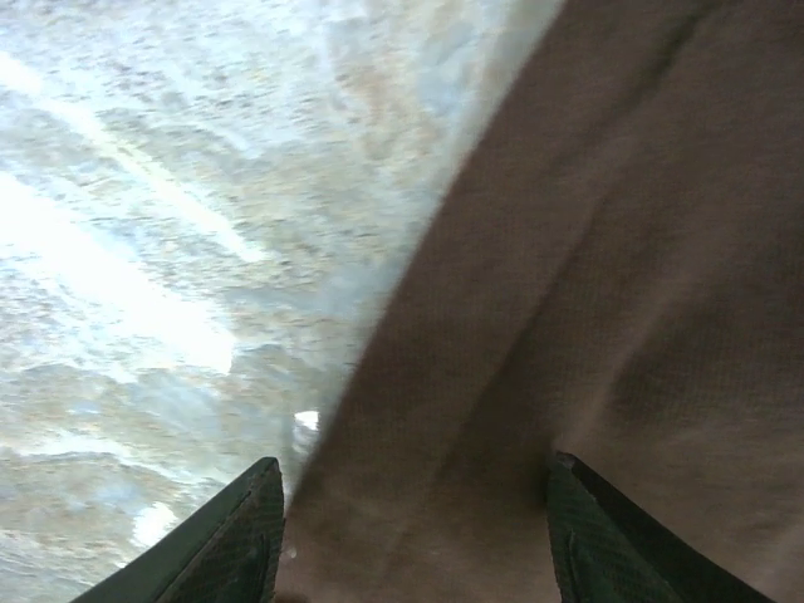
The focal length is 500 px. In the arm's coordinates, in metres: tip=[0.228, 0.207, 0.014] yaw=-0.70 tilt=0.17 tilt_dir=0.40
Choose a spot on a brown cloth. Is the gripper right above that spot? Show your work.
Brown cloth: pixel (598, 302)
Going straight down, the gripper lands at: (413, 460)
Gap right in the picture ≈ 0.036 m
Gap up in the picture ≈ 0.033 m
Picture right, in the arm's axes = (cos(yaw), sin(yaw)) = (cos(-0.70), sin(-0.70)) = (0.765, -0.644)
Picture up, in the arm's axes = (-sin(yaw), cos(yaw)) = (0.644, 0.765)
Move = gap right × picture right + gap up × picture up = 0.036 × (0.765, -0.644) + 0.033 × (0.644, 0.765) = (0.049, 0.002) m
Goal = tip + move = (0.228, 0.207) + (0.049, 0.002) = (0.277, 0.209) m
Distance to move = √(0.049² + 0.002²) = 0.049 m
Lined up (within 0.02 m)? 0.049 ≥ 0.02, so no
